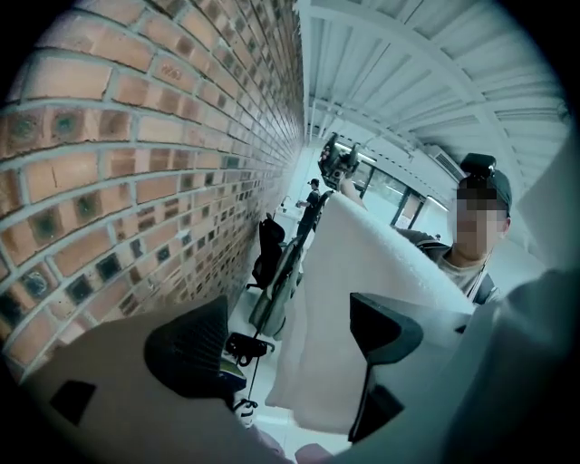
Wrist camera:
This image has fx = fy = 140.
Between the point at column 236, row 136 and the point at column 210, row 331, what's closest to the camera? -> The point at column 210, row 331.
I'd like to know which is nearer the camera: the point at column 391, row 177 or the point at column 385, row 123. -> The point at column 385, row 123.
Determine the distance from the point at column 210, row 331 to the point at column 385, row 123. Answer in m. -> About 2.81 m.
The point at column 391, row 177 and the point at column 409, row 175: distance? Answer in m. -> About 0.58 m.
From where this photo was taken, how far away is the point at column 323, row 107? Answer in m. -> About 1.58 m.
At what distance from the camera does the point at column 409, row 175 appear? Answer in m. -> About 3.37 m.
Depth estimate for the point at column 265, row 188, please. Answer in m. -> About 1.18 m.
